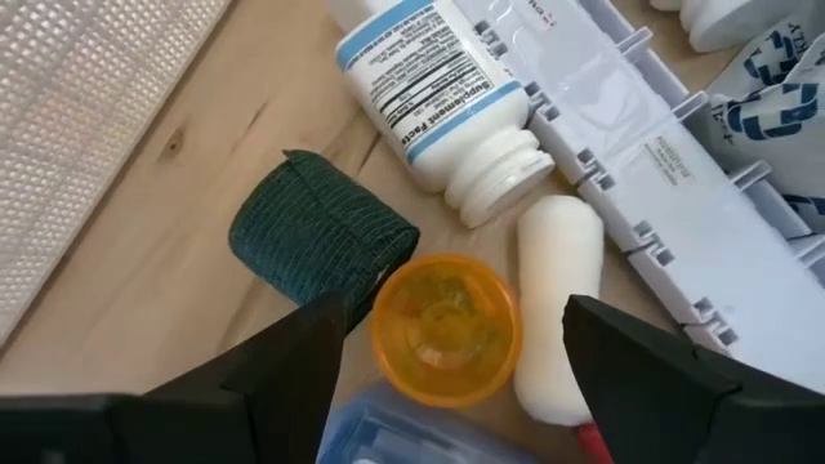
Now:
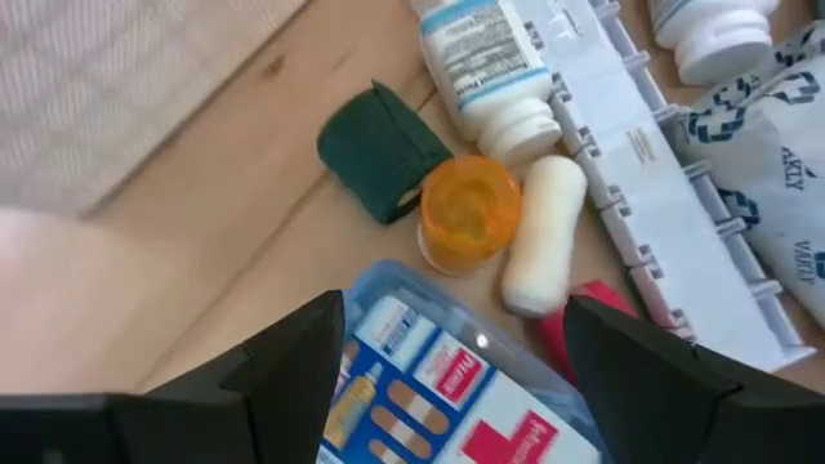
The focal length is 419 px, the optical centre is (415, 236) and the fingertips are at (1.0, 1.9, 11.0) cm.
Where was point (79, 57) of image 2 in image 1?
out of view
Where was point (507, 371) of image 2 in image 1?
out of view
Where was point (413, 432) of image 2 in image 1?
out of view
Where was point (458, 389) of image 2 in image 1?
out of view
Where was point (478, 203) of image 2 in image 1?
[458, 311]
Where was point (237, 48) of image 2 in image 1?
[118, 136]
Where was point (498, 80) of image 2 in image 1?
[453, 114]
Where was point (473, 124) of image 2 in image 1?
[434, 176]
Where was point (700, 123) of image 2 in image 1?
[746, 114]
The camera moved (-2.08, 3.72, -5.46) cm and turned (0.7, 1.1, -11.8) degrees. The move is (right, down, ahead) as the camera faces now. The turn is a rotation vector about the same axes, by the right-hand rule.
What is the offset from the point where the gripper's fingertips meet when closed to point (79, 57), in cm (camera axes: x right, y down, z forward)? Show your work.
Match in image 1: out of view, so can't triangulate
Estimated depth ≈ 16.2 cm
Right of the camera ≈ -13.2 cm
Down from the camera ≈ -7.0 cm
From the fingertips = (right, down, depth) - fingertips = (-13.2, -7.0, 16.2) - (1.0, 1.9, 11.0) = (-14.2, -8.9, 5.2) cm
Would the fingertips close on that exact spot? no
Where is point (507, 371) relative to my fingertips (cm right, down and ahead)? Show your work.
Match in image 1: out of view, so can't triangulate
Estimated depth ≈ 17.5 cm
Right of the camera = (x - centre x) · depth / focal length = (507 - 415) · 17.5 / 419 = 3.8 cm
Down from the camera = (y - centre y) · depth / focal length = (371 - 236) · 17.5 / 419 = 5.6 cm
From the fingertips = (right, down, depth) - fingertips = (3.8, 5.6, 17.5) - (1.0, 1.9, 11.0) = (2.8, 3.7, 6.5) cm
Would the fingertips close on that exact spot? no
